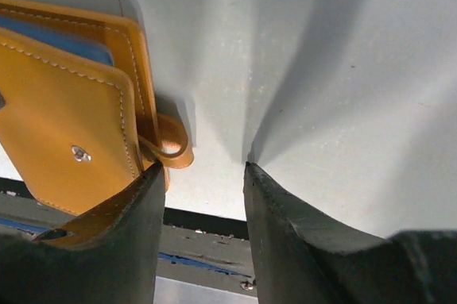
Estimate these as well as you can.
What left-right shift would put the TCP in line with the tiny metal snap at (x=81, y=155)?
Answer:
Best guess: 0.048 meters to the left.
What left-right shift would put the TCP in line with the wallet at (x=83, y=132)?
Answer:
Best guess: 0.042 meters to the left.
